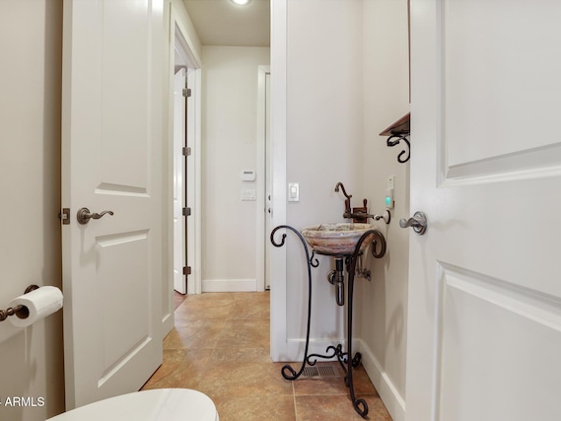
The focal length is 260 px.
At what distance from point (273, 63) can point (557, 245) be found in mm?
1603

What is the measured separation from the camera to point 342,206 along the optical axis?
5.24 feet

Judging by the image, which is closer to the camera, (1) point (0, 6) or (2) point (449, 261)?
(2) point (449, 261)

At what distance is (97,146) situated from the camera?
3.48 feet

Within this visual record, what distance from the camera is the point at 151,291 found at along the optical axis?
1.47m

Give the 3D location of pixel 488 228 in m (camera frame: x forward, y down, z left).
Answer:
(0.47, 0.03, -0.40)

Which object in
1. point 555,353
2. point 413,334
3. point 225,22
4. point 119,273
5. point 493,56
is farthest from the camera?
point 225,22

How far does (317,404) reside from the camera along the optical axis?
1.22 m

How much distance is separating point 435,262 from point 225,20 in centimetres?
285

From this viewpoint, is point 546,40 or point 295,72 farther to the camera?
point 295,72

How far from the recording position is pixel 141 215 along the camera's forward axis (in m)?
1.37

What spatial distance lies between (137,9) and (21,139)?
0.92 m

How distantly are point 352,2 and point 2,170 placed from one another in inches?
74.5

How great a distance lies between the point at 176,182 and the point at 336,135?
191 cm

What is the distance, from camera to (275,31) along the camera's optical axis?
5.13 feet

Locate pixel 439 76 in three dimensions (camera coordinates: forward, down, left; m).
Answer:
(0.63, -0.33, -0.40)

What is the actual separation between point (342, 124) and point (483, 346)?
136 centimetres

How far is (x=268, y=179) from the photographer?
9.58 ft

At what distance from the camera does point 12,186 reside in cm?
84

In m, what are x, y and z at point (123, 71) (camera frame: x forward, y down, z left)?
(1.23, -0.65, 0.73)

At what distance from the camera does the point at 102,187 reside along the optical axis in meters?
1.10

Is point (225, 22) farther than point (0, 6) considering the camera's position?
Yes

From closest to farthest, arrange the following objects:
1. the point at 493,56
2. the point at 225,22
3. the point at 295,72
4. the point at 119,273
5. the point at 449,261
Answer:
the point at 493,56 < the point at 449,261 < the point at 119,273 < the point at 295,72 < the point at 225,22
